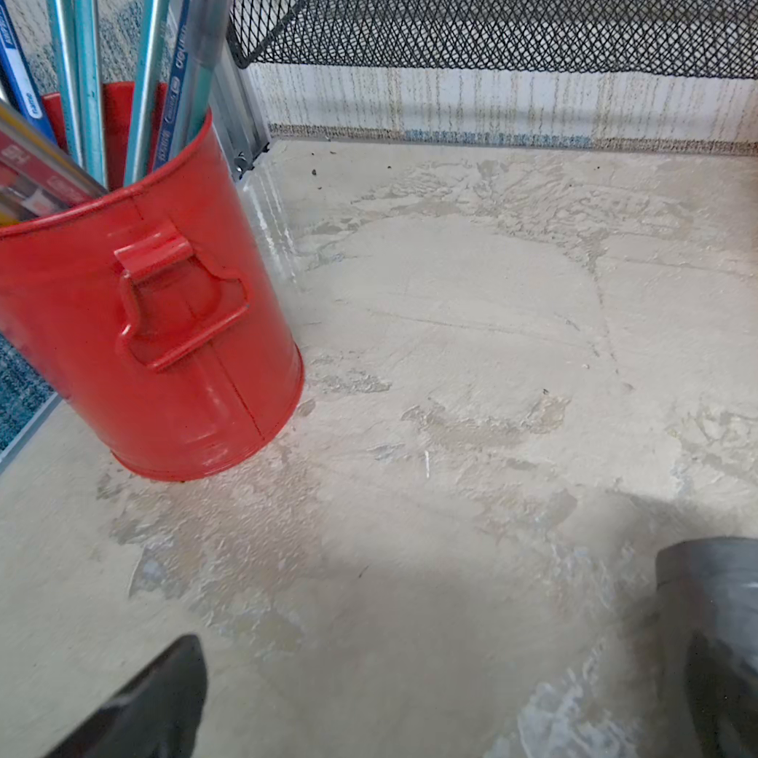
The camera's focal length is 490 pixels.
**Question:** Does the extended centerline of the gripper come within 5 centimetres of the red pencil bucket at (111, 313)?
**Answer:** no

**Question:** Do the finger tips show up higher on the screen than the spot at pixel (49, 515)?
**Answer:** no

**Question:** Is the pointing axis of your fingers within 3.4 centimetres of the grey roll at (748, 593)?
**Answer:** no

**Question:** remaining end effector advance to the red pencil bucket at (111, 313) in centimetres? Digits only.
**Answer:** 6.9

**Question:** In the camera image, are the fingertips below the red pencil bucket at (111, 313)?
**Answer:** yes

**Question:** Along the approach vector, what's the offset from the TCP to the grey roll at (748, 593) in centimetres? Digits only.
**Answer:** 2.5

